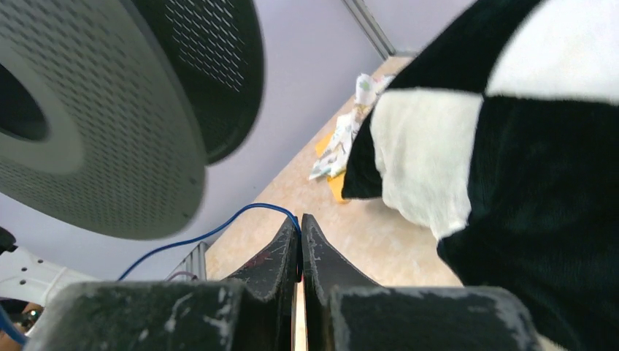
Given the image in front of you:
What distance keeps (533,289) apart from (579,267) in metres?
0.03

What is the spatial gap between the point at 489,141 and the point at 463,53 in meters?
0.09

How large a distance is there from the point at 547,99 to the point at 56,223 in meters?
0.94

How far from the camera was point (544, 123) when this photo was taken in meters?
0.18

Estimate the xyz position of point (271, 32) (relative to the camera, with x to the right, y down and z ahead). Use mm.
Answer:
(-91, -348, 755)

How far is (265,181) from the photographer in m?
0.88

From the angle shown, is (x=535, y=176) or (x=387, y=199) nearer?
(x=535, y=176)

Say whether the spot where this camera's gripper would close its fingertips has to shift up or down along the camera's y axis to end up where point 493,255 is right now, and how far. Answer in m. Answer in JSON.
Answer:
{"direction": "down", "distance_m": 0.032}

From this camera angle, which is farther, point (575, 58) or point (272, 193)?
point (272, 193)

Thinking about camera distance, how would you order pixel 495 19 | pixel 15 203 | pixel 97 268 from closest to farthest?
pixel 495 19, pixel 15 203, pixel 97 268

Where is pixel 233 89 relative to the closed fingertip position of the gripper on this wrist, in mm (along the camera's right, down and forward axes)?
(-38, -70, 27)

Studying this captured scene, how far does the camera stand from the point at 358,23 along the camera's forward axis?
2.675 ft

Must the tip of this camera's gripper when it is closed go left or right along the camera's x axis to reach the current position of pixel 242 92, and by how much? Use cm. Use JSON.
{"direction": "left", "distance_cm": 3.4}

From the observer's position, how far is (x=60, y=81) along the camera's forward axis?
0.10 m

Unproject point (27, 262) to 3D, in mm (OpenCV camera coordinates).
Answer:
(-429, 129, 474)

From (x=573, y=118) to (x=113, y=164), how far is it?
22.5 cm

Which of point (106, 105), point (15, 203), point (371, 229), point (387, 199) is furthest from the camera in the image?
point (15, 203)

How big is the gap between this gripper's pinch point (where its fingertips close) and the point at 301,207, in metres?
0.50

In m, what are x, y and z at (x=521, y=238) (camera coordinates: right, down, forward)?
(0.131, 0.037, 0.194)

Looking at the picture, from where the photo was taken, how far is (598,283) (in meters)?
0.16

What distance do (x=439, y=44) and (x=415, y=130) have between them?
0.325ft

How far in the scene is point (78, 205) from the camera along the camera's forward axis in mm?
164

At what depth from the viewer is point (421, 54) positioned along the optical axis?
340 millimetres

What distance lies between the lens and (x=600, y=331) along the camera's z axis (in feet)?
0.53

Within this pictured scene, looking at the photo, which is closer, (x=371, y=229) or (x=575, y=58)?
(x=575, y=58)

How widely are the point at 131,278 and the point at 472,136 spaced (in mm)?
915

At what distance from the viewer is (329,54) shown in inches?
32.24
